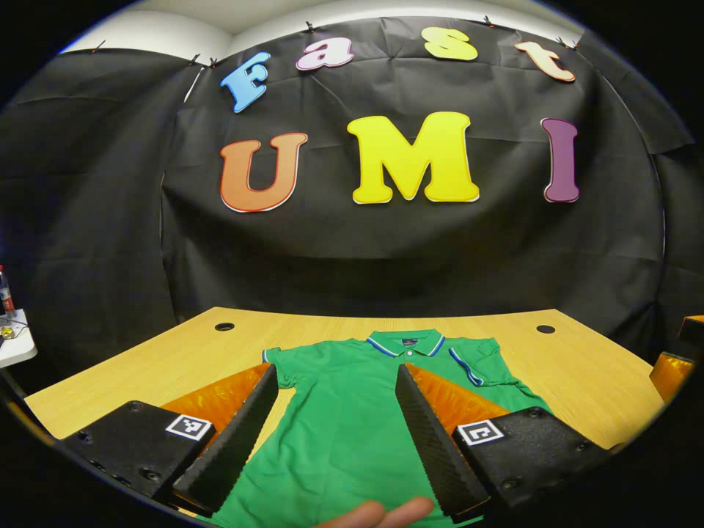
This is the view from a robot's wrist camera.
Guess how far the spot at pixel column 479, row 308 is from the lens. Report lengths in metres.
0.602
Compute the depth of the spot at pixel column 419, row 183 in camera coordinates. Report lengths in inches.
22.3
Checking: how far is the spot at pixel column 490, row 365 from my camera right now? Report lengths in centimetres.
32.8
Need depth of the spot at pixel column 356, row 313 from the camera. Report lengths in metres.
0.662
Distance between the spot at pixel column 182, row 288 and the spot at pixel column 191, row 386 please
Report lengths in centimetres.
62.1
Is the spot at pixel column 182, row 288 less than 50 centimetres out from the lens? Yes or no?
No.
